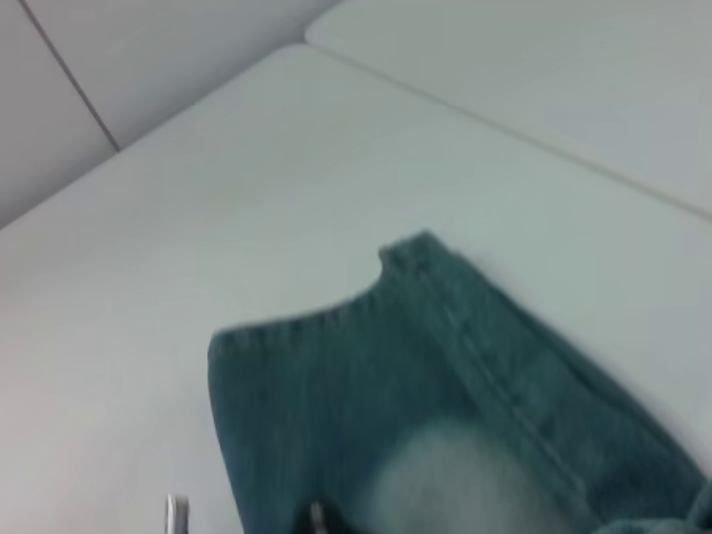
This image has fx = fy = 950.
<question>What's the camera's distance to the surface at [69, 113] in cm?</question>
<answer>roughly 83.8 cm</answer>
<question>In three-dimensional space, how far apart are the surface at [404, 305] and the surface at [228, 203] in cm?</question>
<answer>roughly 22.9 cm</answer>
<question>What's the distance to the surface at [404, 305] from the camera position in cm?</question>
<answer>roughly 57.8 cm</answer>
<question>Between the surface at [462, 374] and the surface at [228, 203], which is at greater depth?</question>
<answer>the surface at [228, 203]</answer>
<question>quick q: the surface at [588, 437] under 20 cm from the cam? True or false?</question>
<answer>false</answer>
<question>If you measured straight from the surface at [63, 149] to the surface at [588, 437] with a ruler, what would you get in cm?</question>
<answer>roughly 57.2 cm</answer>
